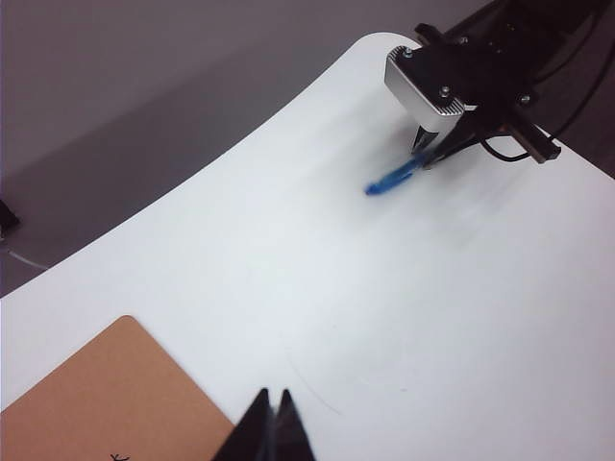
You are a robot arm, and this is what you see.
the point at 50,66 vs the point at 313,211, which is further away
The point at 50,66.

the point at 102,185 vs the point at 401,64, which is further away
The point at 102,185.

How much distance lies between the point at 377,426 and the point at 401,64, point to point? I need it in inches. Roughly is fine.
10 in.

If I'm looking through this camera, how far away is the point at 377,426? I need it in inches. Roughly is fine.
12 in.

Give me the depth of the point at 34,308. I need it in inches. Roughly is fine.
13 in.

